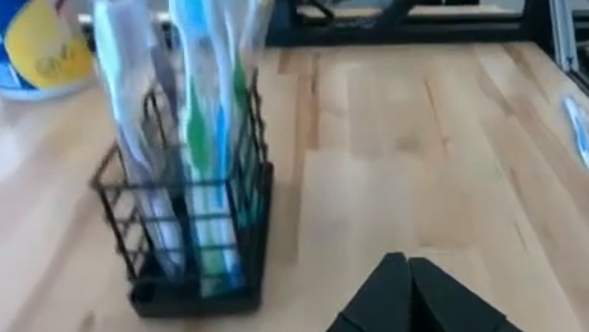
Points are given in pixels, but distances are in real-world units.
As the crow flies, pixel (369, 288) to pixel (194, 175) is 21.4 cm.
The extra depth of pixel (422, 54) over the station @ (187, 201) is 37.0 cm.
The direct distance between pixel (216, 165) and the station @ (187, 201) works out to 3.0 cm.
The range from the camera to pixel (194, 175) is 28.7 cm.
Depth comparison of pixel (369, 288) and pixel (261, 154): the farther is pixel (261, 154).
